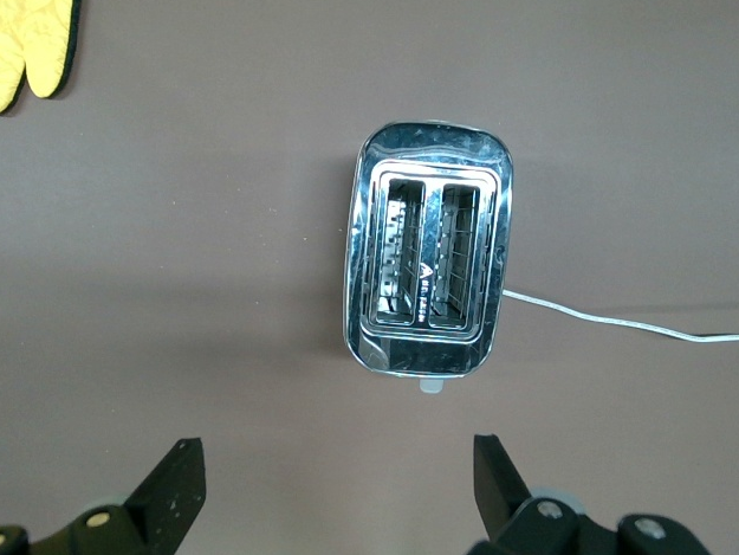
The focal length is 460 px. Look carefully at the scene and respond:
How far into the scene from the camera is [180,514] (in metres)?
0.132

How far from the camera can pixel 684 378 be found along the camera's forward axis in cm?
63.7

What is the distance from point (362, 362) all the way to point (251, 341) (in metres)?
0.235

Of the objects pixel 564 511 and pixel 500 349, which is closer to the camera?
pixel 564 511

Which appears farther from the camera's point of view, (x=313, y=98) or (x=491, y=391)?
(x=491, y=391)

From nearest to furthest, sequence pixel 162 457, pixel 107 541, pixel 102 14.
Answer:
1. pixel 107 541
2. pixel 102 14
3. pixel 162 457

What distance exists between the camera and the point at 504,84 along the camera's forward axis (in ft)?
1.938

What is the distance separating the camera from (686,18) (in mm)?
582

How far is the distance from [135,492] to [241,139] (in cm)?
54.8

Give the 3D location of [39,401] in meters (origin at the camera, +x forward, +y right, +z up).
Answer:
(0.635, -0.463, -0.174)

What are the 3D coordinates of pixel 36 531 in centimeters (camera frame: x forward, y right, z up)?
(65.7, -48.2, -36.8)

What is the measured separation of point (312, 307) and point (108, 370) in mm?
300

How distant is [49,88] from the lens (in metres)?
0.577

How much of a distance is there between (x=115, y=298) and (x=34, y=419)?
0.213 metres

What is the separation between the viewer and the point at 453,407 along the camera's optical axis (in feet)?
2.104

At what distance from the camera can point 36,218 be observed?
1.987 ft

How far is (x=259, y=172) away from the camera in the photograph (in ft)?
1.978

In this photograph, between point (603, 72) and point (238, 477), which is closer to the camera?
point (603, 72)

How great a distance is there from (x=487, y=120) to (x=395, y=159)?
236 millimetres

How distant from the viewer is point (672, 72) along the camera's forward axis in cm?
59.0

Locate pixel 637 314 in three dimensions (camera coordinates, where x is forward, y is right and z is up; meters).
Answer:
(0.626, 0.370, -0.051)

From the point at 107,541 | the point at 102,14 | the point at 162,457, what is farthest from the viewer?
the point at 162,457

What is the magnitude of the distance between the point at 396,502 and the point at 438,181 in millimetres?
474
